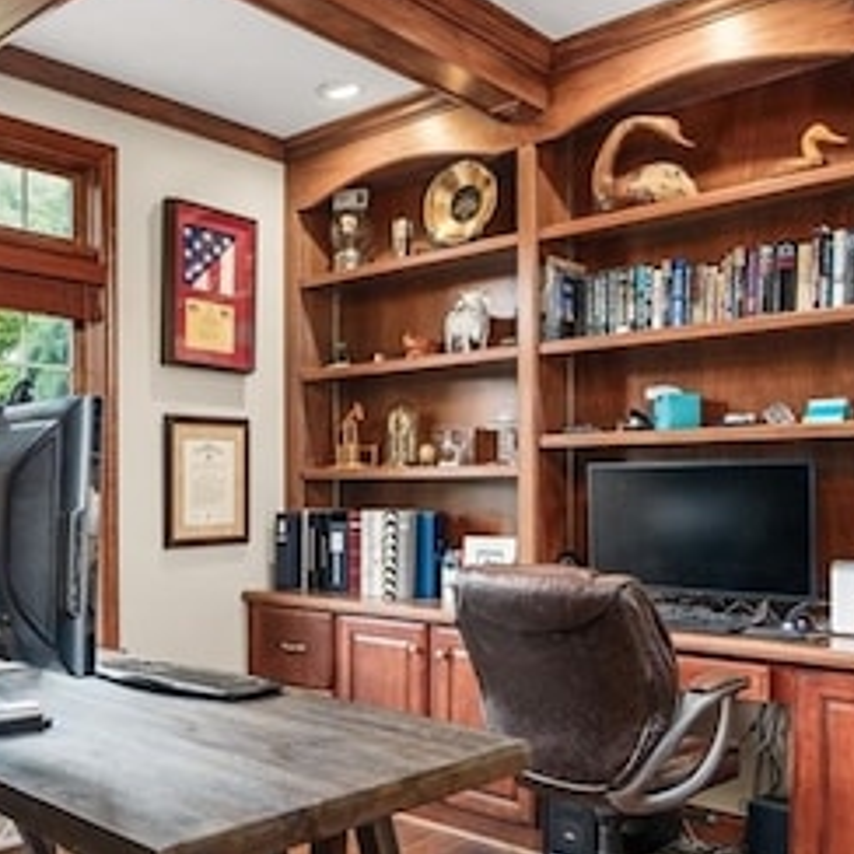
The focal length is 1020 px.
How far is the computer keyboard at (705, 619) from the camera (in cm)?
313.9
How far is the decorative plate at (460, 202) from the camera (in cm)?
395.3
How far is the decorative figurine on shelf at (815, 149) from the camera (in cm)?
302.1
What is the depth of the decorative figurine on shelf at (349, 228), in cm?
431.6
